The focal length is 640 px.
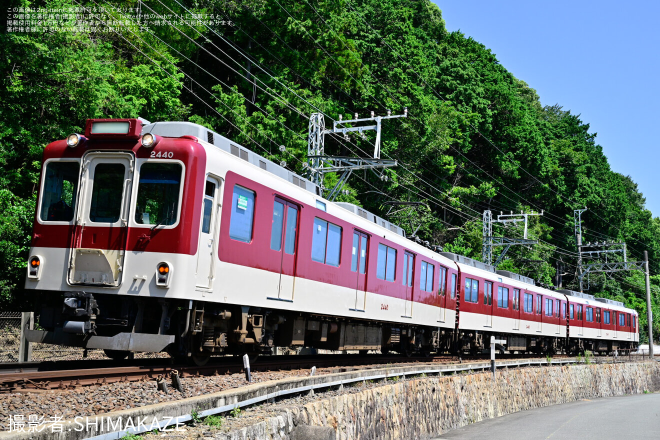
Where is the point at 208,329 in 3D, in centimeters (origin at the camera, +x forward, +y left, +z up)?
(923, 174, -157)

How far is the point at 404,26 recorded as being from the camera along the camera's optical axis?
38938 millimetres

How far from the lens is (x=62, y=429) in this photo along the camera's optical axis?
4.36m

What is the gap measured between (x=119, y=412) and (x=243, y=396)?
2.33 m

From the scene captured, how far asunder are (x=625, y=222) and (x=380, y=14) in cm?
4075

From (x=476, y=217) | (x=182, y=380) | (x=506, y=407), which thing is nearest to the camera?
(x=182, y=380)

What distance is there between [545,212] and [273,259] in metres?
46.9

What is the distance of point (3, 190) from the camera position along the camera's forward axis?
15.3 m

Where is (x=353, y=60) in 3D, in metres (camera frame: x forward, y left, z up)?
(33.09, -1.19, 8.21)

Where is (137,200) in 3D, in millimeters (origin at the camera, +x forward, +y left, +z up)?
(8656, 2584, 259)

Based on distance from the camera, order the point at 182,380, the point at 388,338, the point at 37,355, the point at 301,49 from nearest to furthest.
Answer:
1. the point at 182,380
2. the point at 37,355
3. the point at 388,338
4. the point at 301,49

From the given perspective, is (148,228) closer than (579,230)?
Yes

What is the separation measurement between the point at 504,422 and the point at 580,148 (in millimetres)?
47726

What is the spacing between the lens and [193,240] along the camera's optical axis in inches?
333

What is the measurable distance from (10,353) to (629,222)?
6930cm

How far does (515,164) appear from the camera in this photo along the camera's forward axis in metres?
47.3

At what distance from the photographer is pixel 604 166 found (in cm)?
6562

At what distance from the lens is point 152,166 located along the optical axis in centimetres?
876

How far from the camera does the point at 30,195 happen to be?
58.1ft

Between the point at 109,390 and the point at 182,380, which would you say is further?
the point at 182,380

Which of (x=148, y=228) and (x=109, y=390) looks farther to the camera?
(x=148, y=228)

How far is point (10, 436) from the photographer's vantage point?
3.89 metres

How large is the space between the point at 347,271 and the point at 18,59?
9795mm
